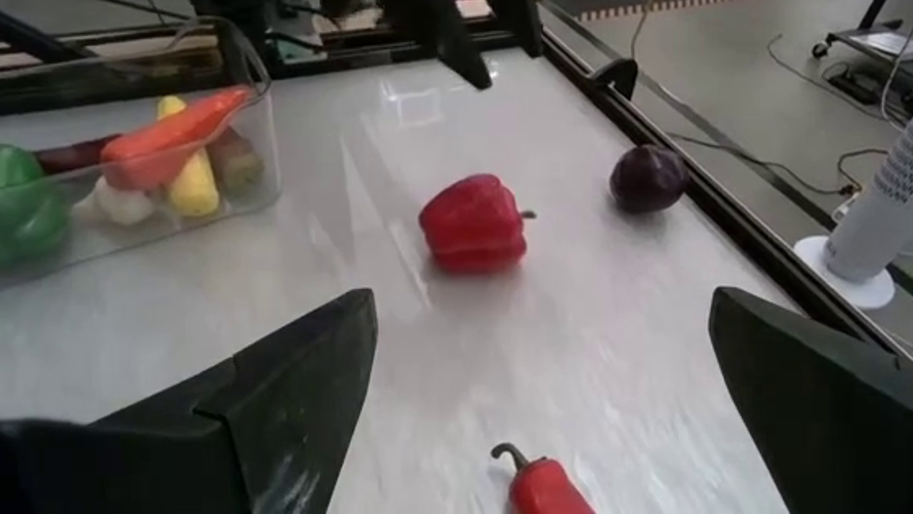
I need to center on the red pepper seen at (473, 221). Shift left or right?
left
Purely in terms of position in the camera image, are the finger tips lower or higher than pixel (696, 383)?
higher
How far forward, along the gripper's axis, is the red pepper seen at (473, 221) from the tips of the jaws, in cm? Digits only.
28.3
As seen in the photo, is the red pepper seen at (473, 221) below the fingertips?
no
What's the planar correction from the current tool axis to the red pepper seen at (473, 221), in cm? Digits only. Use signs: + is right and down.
[-2.9, 8.3]
